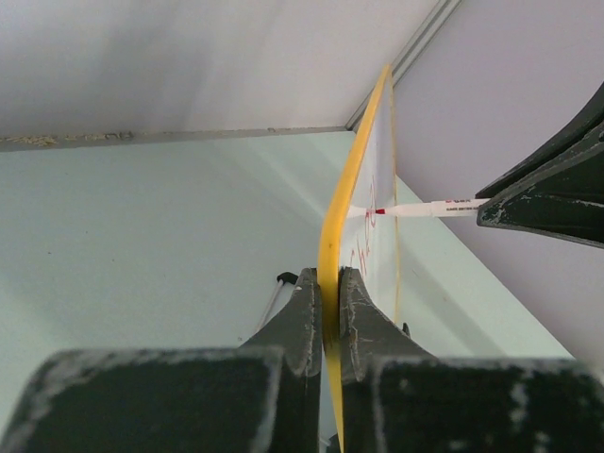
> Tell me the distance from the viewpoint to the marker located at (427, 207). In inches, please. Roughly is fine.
Close to 10 inches.
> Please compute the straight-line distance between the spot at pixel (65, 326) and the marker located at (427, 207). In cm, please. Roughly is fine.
My estimate is 27 centimeters.
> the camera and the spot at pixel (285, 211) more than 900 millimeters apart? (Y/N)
N
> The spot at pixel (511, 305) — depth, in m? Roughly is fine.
It's 0.74 meters away.
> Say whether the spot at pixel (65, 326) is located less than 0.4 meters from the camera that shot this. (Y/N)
Y
